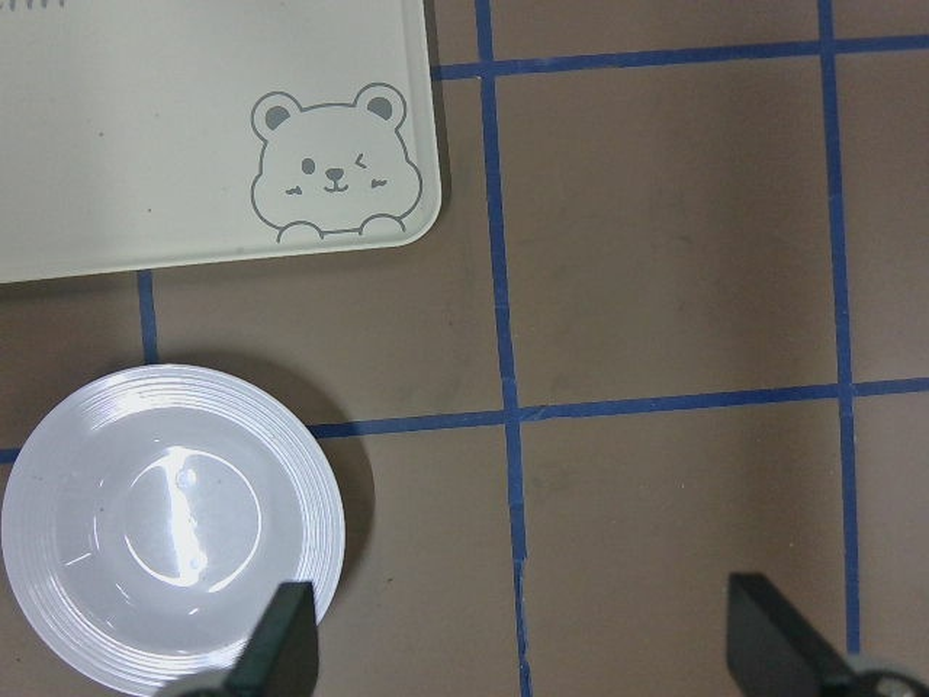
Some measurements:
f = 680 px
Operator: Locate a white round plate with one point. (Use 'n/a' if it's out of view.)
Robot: [173, 529]
